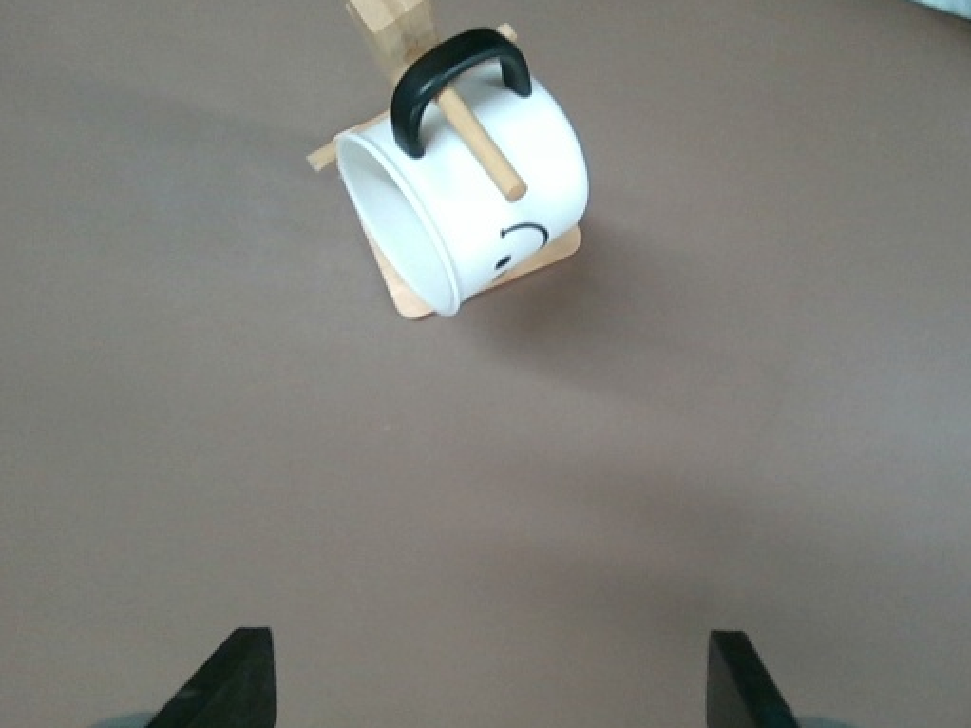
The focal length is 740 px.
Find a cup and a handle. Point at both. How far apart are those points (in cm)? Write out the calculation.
Cup: pixel (445, 227), depth ~ 31.2 cm
Handle: pixel (479, 46), depth ~ 28.7 cm
Difference across the image ~ 6.7 cm
Depth difference = 31.2 - 28.7 = 2.5 cm
Straight-line distance = sqrt(difference across the image**2 + depth difference**2) = sqrt(6.7**2 + 2.5**2) = 7.2 cm
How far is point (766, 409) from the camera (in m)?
0.62
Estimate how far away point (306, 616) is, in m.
0.61
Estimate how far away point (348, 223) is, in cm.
60.4
